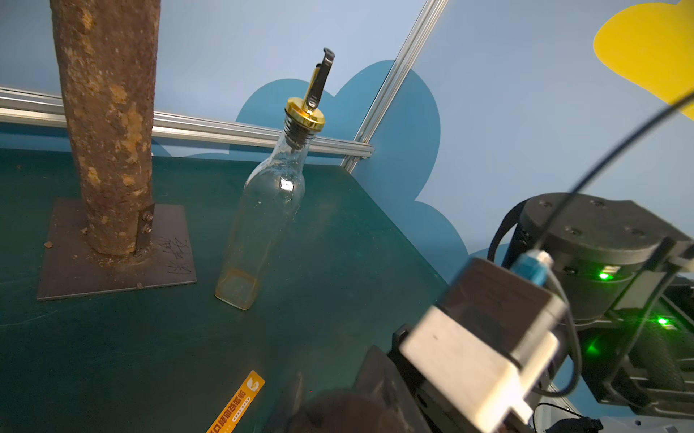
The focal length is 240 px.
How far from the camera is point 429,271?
64.6cm

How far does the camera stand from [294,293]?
39.4 centimetres

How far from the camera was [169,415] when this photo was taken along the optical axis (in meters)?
0.23

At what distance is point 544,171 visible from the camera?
52.5cm

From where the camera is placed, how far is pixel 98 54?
0.17 m

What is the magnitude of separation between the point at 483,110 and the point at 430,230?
1.000 feet

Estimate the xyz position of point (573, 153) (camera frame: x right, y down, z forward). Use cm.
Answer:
(46.9, -15.7, 49.3)

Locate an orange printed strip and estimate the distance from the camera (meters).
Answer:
(236, 405), 0.267 meters

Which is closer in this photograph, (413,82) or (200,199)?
(200,199)

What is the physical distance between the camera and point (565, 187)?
0.51 m

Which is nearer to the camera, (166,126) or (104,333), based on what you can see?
(104,333)

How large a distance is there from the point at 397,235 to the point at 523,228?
0.53m

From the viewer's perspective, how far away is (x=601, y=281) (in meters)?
0.12

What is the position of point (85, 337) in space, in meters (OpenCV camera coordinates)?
(-0.255, 0.094, 0.240)

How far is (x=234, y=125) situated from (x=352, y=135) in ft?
1.30

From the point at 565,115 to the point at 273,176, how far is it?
605 mm

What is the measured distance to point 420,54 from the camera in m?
0.64

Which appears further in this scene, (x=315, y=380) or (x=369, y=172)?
(x=369, y=172)
